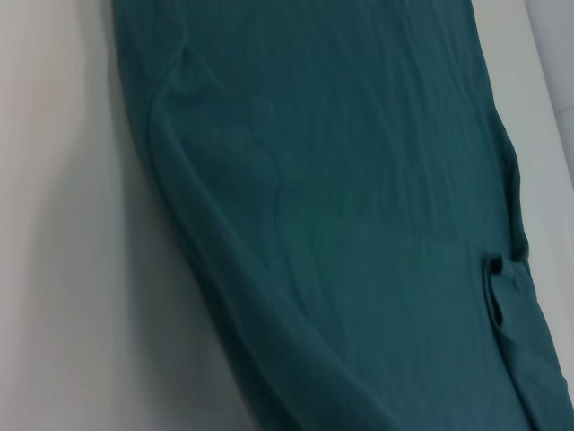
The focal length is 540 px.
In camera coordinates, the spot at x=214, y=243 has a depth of 9.2 inches.
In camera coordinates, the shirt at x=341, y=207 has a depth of 12.9 inches.
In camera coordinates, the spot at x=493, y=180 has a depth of 21.9 inches.
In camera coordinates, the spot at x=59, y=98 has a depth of 8.0 inches.
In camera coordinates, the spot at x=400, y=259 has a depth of 14.3 inches.
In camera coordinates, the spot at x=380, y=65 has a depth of 17.1 inches.
